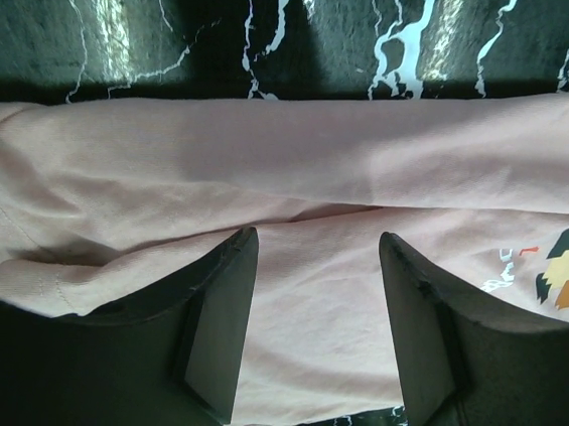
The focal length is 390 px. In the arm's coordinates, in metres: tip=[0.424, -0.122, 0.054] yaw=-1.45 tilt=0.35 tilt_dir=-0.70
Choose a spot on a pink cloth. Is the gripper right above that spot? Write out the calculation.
Pink cloth: pixel (518, 193)
Going straight down, the gripper lands at: (301, 191)
Gap right in the picture ≈ 0.099 m
Gap up in the picture ≈ -0.004 m
Picture right, in the arm's axes = (cos(yaw), sin(yaw)) = (cos(-1.45), sin(-1.45)) = (0.121, -0.993)
Picture up, in the arm's axes = (-sin(yaw), cos(yaw)) = (0.993, 0.121)
Move = gap right × picture right + gap up × picture up = 0.099 × (0.121, -0.993) + (-0.004) × (0.993, 0.121) = (0.008, -0.099) m
New position = tip + move = (0.424, -0.122) + (0.008, -0.099) = (0.432, -0.221) m
Length of the move = √(0.008² + (-0.099)²) = 0.099 m
Lined up (within 0.02 m)? 0.099 ≥ 0.02, so no
